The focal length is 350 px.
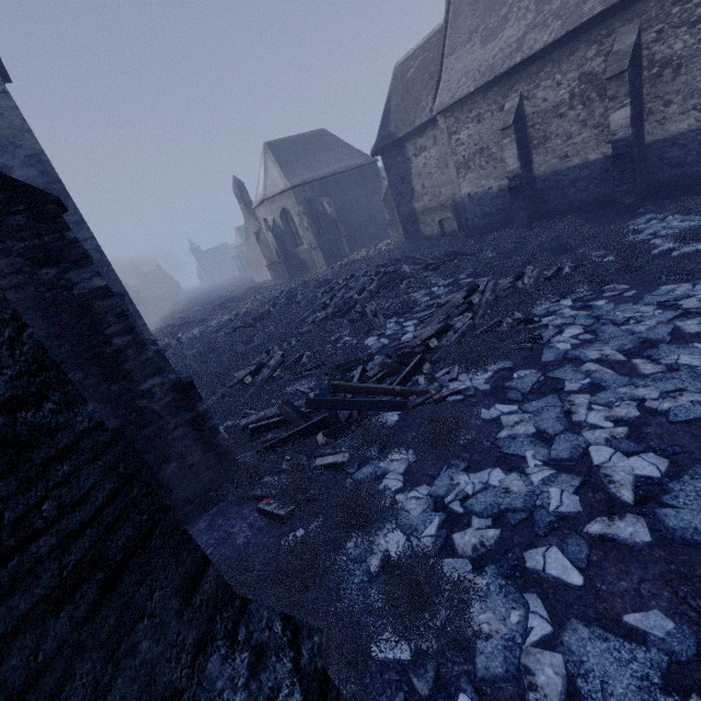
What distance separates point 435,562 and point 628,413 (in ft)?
10.4

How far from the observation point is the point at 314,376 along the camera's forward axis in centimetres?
938

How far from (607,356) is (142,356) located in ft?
24.0

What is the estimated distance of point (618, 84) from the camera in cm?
1218

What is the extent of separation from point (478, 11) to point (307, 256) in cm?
2004

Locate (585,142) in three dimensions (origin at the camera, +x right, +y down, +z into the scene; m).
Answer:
(9.76, -8.62, 14.56)

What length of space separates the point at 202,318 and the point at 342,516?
31.3m

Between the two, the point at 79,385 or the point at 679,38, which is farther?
the point at 679,38

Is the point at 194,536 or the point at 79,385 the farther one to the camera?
the point at 194,536

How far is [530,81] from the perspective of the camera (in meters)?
15.1

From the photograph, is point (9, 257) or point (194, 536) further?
point (194, 536)

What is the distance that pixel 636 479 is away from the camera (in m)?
3.74

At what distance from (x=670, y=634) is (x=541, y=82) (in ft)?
62.3

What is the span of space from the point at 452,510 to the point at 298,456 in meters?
2.74

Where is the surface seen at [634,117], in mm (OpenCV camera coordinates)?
(10149, -8311, 12516)

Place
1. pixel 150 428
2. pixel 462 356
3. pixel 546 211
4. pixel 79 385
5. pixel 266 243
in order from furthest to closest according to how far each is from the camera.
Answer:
1. pixel 266 243
2. pixel 546 211
3. pixel 462 356
4. pixel 150 428
5. pixel 79 385

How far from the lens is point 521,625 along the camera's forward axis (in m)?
2.90

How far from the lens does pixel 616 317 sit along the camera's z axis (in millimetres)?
6816

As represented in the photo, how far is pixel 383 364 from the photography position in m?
7.51

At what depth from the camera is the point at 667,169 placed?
13.0m

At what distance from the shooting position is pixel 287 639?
4.22 ft

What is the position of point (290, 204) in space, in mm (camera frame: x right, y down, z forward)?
(-5253, -12868, 30844)

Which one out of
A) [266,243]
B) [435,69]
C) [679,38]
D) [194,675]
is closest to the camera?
[194,675]
